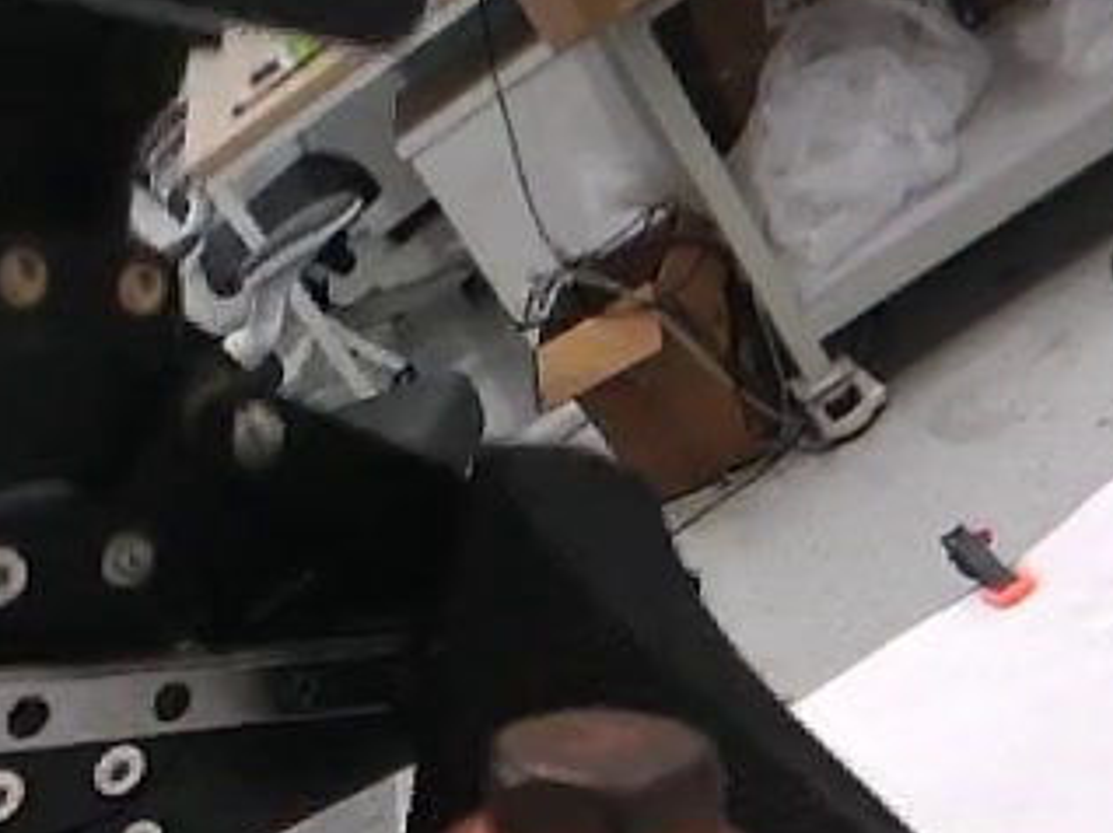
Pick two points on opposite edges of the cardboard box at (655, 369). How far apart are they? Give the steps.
Physical size ≈ 29.3 cm
Edge pixels: (619, 301), (713, 477)
Apparent size = sqrt((713 - 619)^2 + (477 - 301)^2) = 200 px
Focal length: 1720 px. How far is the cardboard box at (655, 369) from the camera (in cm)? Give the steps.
Depth = focal length * physical size / apparent size = 1720 * 29.3 / 200 = 252.0 cm
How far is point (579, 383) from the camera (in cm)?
242.7
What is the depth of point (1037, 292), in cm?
244.9
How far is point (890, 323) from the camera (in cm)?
263.0
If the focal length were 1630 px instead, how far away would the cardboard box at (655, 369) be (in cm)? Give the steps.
Depth = focal length * physical size / apparent size = 1630 * 29.3 / 200 = 238.8 cm
